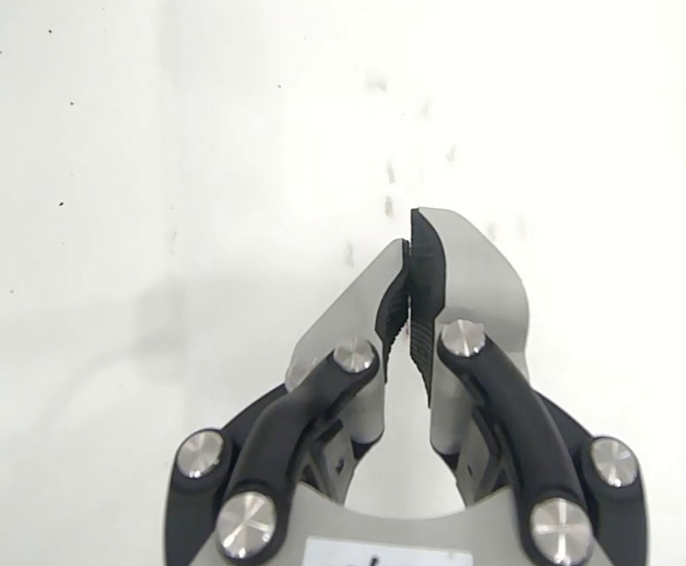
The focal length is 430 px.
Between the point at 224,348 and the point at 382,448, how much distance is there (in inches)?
2.67

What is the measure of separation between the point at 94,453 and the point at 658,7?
0.983 feet

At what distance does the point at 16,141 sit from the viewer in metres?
0.162

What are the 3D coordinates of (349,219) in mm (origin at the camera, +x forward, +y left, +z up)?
(161, -4, 25)

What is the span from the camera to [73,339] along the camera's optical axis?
16.1 centimetres

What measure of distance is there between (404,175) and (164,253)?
9.4cm

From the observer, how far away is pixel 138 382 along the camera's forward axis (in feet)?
0.528

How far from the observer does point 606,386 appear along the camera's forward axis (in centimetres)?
16.3

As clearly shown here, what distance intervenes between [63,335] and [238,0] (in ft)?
0.471

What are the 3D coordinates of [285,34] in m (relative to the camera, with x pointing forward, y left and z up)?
(0.163, 0.022, 0.099)

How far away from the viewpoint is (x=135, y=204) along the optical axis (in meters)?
0.162

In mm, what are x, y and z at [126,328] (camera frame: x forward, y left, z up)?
(161, 76, -16)

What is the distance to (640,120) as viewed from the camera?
0.165 meters

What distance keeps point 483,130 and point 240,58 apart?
10.1 centimetres

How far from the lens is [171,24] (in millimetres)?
163

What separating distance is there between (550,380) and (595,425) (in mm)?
26

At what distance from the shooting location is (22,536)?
0.161 meters

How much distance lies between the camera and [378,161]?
16.2cm
